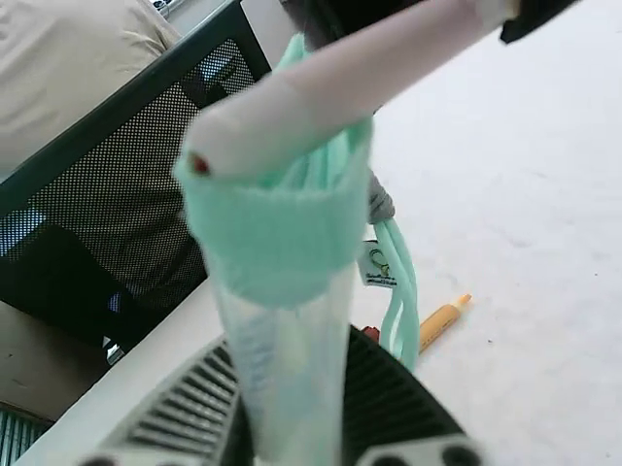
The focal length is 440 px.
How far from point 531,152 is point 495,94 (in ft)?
0.354

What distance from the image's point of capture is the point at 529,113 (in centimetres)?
37.8

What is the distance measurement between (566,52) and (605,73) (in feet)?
0.204

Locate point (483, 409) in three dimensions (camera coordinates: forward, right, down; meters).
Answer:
(0.232, 0.090, 0.092)

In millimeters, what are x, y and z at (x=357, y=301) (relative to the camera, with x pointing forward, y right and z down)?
(339, 35, 52)

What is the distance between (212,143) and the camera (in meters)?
0.066

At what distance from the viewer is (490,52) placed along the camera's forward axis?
0.484 metres

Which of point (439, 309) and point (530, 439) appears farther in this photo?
point (439, 309)

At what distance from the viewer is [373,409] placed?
0.089 meters

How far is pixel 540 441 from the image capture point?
0.680 ft

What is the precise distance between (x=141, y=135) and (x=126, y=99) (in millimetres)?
49

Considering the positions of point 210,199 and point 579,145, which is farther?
point 579,145

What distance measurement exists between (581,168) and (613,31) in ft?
0.591

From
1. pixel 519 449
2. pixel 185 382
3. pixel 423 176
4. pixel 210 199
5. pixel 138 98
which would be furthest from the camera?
pixel 138 98

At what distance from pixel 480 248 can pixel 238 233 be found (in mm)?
271

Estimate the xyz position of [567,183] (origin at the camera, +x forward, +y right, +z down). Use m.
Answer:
(0.304, 0.176, -0.035)

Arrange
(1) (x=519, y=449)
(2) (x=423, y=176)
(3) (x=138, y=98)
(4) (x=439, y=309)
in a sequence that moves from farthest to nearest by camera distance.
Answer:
(3) (x=138, y=98) → (2) (x=423, y=176) → (4) (x=439, y=309) → (1) (x=519, y=449)

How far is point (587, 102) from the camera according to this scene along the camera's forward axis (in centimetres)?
34.7

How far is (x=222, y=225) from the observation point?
2.74 inches

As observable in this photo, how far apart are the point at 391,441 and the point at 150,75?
0.556 metres

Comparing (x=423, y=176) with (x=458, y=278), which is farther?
(x=423, y=176)

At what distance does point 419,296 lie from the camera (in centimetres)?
30.8

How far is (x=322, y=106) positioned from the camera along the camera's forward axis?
76 mm
